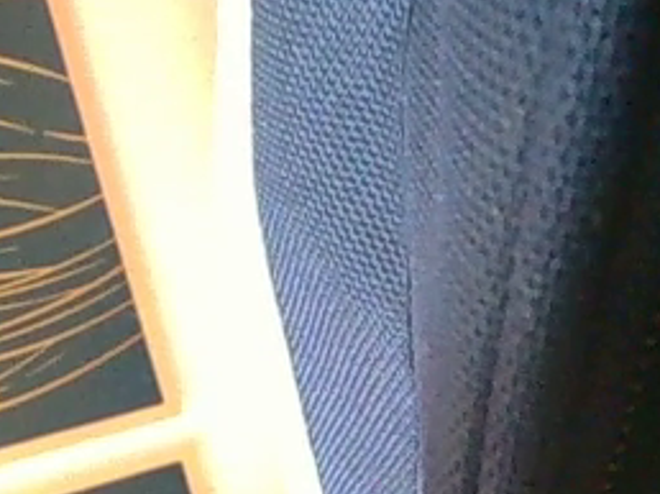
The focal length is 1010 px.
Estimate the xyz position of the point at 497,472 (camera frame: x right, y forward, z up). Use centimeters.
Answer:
(1.1, 6.6, -1.5)

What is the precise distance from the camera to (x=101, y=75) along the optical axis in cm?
77.6

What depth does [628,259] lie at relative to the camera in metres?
0.062

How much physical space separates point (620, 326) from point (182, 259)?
71.1 cm

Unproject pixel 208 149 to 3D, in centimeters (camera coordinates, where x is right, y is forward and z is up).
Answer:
(-8.7, 78.3, 6.9)

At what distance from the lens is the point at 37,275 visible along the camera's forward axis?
28.98 inches

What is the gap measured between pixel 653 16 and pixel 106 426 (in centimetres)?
70.5

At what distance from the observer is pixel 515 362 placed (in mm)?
64

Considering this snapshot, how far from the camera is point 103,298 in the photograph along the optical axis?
2.440 feet

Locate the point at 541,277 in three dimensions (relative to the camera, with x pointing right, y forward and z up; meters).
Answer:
(0.013, 0.063, -0.002)

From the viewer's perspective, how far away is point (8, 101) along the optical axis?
75.6cm

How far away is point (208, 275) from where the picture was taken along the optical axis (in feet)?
2.510

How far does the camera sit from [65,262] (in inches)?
29.24

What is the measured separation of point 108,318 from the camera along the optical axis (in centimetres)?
74.2
